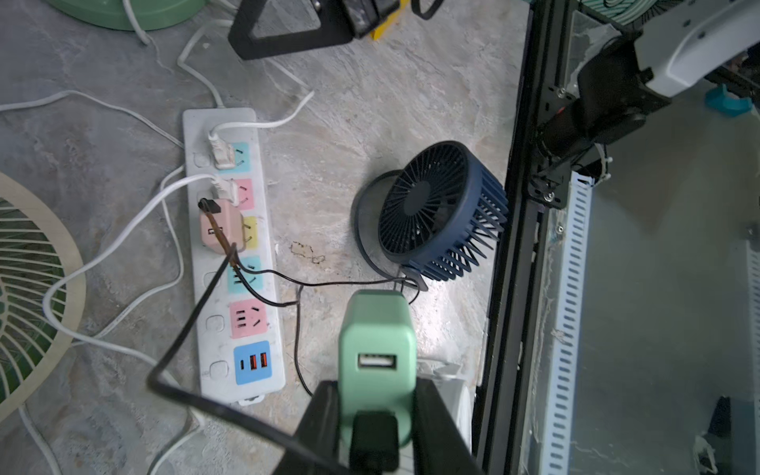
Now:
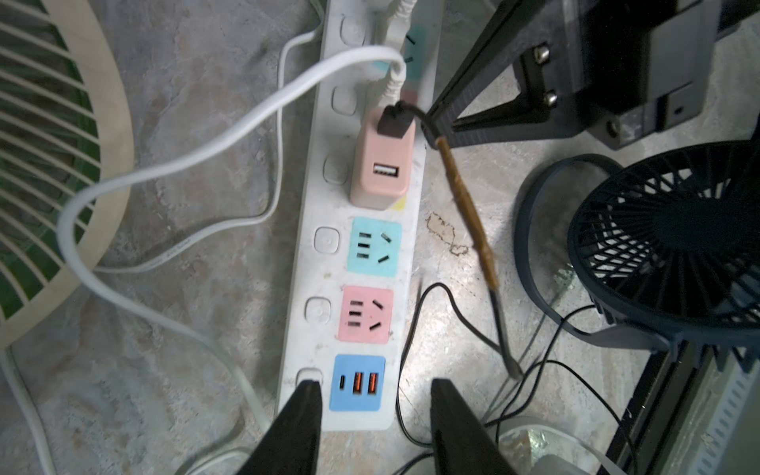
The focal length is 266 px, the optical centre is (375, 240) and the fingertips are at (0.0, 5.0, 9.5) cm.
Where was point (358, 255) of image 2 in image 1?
[235, 283]
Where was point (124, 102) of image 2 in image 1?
[73, 241]
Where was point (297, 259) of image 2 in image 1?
[195, 297]
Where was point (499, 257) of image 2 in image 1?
[349, 255]
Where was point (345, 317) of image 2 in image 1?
[234, 323]
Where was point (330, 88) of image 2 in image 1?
[195, 194]
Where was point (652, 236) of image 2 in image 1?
[403, 212]
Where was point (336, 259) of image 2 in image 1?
[220, 289]
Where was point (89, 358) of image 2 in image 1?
[79, 404]
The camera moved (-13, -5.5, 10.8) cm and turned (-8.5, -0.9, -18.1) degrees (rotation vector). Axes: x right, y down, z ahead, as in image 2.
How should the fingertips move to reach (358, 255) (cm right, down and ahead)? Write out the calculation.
In image 1: (235, 283)
Lens distortion: small
Corrected for the turn = (235, 283) rotated by (8.5, 0.9, 18.1) degrees = (240, 199)
Shift in x = 240 - 358 = -118 px
Pixels from centre = 240 - 375 = -135 px
Depth = (focal length * move right - pixels from centre * move ahead) / shift = (266 * (-13) - (-135) * 10.8) / (-118) = (-3458 - (-1458)) / (-118) = -2000 / (-118) = 16.9 cm
Right of the camera = (x - centre x) * depth / focal length = (358 - 375) * 16.9 / 266 = -1.1 cm
Down from the camera = (y - centre y) * depth / focal length = (255 - 240) * 16.9 / 266 = 1.0 cm
From the fingertips = (right, down, depth) - fingertips = (-1.1, 1.0, 16.9) - (0.0, 5.0, 9.5) = (-1.1, -4.0, 7.4) cm
If I closed now, would that point be between the fingertips? no
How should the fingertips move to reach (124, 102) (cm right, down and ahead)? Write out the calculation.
In image 1: (73, 241)
Lens distortion: small
Corrected for the turn = (73, 241) rotated by (8.5, 0.9, 18.1) degrees = (92, 107)
Shift in x = 92 - 124 = -32 px
Pixels from centre = 92 - 375 = -283 px
Depth = (focal length * move right - pixels from centre * move ahead) / shift = (266 * (-13) - (-283) * 10.8) / (-32) = (-3458 - (-3056.4)) / (-32) = -401.6 / (-32) = 12.6 cm
Right of the camera ≈ -11.9 cm
Down from the camera ≈ -6.1 cm
From the fingertips = (right, down, depth) - fingertips = (-11.9, -6.1, 12.6) - (0.0, 5.0, 9.5) = (-11.9, -11.1, 3.1) cm
If I closed now, would that point be between the fingertips? no
